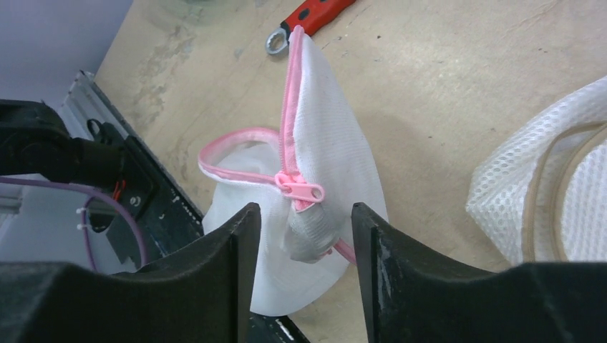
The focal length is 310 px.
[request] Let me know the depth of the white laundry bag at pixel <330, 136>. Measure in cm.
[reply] I'd estimate 15.6 cm.
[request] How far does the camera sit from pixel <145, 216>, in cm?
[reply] About 41.0 cm.
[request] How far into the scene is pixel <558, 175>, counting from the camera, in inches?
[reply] Estimated at 7.1 in.
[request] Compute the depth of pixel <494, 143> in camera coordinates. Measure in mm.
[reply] Maybe 223 mm.
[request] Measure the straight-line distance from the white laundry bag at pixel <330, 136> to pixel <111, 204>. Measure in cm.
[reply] That's roughly 41.7 cm.
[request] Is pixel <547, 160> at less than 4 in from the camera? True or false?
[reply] false
